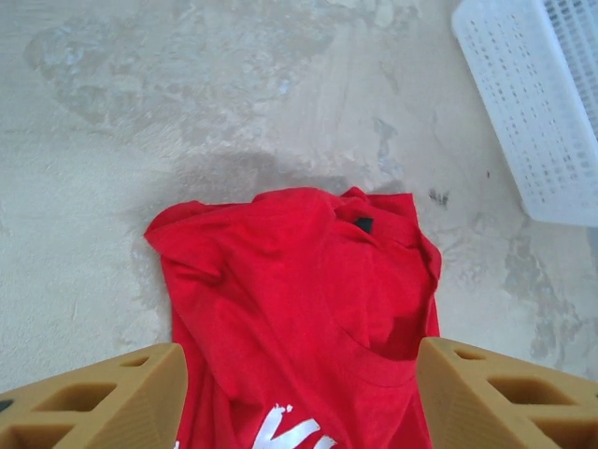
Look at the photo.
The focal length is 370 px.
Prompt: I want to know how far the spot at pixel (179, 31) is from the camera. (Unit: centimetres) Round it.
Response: 27

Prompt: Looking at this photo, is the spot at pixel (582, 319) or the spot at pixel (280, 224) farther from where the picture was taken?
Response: spot at pixel (582, 319)

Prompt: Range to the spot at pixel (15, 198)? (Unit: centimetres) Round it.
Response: 20

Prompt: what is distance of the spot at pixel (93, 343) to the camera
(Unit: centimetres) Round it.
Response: 21

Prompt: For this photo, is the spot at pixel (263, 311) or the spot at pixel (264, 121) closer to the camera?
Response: spot at pixel (263, 311)

